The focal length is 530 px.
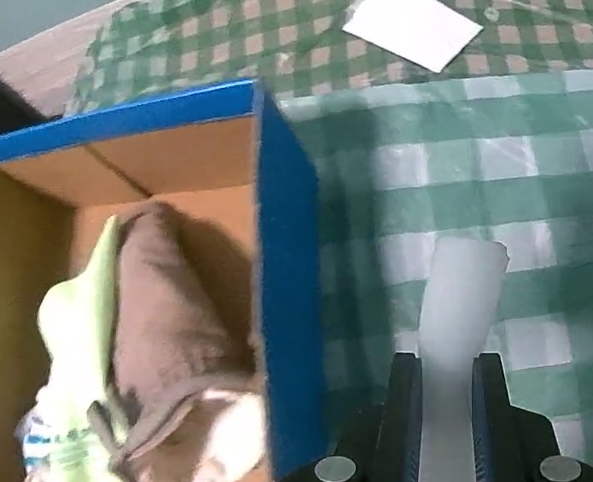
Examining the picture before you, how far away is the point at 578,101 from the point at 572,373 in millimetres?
180

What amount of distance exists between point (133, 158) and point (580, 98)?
292mm

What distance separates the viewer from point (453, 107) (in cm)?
32.4

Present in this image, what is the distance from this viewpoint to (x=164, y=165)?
12.61 inches

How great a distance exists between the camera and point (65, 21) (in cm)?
90.6

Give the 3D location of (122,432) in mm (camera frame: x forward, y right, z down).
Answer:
(212, -81, 82)

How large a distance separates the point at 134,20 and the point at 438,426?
36.79 inches

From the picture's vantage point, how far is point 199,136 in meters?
0.284

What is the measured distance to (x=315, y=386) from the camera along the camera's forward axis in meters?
0.274

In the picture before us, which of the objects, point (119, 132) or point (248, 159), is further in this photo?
point (248, 159)

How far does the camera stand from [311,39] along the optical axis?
31.18 inches

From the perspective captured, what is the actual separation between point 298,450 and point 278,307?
64mm

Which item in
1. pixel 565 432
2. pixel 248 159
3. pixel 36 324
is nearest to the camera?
pixel 565 432

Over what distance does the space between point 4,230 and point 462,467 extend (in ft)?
1.108

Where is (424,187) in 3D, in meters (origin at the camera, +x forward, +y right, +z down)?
(0.314, 0.078, -0.033)

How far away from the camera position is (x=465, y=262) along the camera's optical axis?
123 millimetres

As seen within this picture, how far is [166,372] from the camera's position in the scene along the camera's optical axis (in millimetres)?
223

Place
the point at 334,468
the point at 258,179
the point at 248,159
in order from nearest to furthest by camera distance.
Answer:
the point at 334,468
the point at 258,179
the point at 248,159

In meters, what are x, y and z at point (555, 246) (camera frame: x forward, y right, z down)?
(0.281, 0.152, 0.003)

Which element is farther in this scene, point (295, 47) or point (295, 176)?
point (295, 47)

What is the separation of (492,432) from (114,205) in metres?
0.345

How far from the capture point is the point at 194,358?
227 millimetres

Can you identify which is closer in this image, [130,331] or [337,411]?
[130,331]
